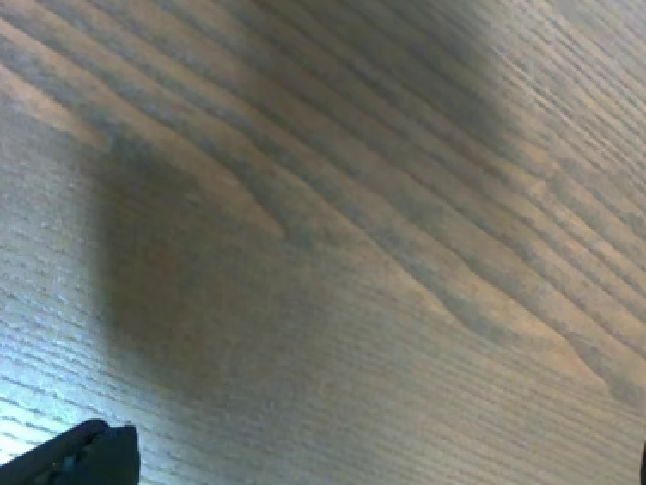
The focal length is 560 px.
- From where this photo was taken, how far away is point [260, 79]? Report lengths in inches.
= 7.7
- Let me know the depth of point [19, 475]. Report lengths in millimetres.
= 73
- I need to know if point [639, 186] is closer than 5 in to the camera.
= No
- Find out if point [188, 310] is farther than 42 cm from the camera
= No
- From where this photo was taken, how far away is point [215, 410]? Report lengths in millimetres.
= 188
